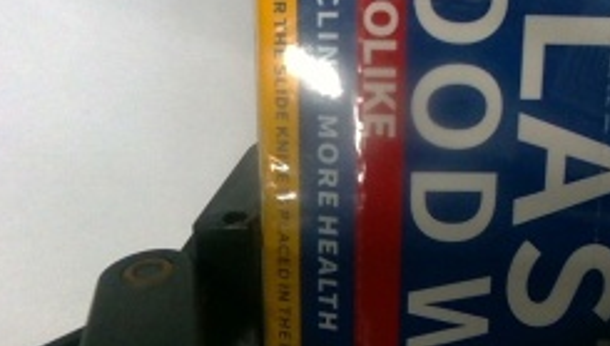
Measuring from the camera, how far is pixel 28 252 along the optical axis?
0.201 meters

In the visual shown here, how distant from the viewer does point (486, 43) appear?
5.5 cm

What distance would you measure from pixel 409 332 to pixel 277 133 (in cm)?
2.9

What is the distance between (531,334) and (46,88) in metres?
0.177

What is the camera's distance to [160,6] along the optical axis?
184 mm

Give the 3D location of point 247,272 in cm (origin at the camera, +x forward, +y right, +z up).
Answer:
(7.4, -0.7, -1.3)

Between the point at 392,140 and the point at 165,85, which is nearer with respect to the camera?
the point at 392,140

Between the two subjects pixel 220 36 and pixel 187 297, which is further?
pixel 220 36

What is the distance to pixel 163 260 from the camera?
0.243ft

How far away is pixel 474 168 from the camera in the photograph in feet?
0.194

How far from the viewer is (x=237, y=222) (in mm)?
76

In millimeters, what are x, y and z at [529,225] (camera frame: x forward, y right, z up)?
(60, 26, -6)

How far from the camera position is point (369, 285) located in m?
0.065

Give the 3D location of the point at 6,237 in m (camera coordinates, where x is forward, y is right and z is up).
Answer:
(0.201, -0.099, -0.021)

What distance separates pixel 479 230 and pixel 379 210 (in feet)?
0.039

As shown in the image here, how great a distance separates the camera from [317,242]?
6.5 centimetres

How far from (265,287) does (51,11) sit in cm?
15.7

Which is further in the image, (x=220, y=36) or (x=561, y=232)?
(x=220, y=36)

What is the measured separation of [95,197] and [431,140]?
161 mm

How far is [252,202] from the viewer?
80mm
